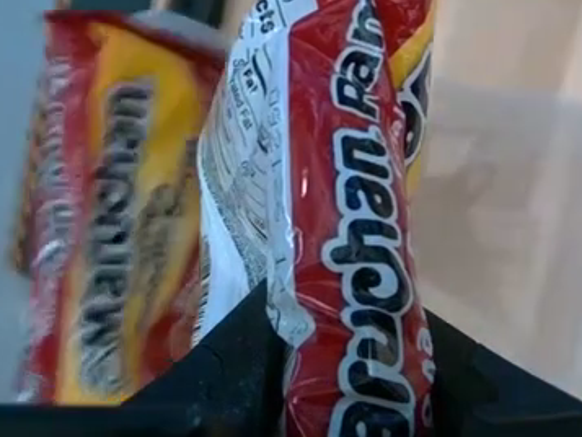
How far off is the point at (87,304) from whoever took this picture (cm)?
16.5
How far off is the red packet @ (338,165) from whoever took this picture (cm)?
7.8
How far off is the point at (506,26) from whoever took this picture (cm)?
21.2
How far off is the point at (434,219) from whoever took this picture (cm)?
22.3
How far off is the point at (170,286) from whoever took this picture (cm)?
16.8
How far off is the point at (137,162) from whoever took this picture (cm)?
17.0
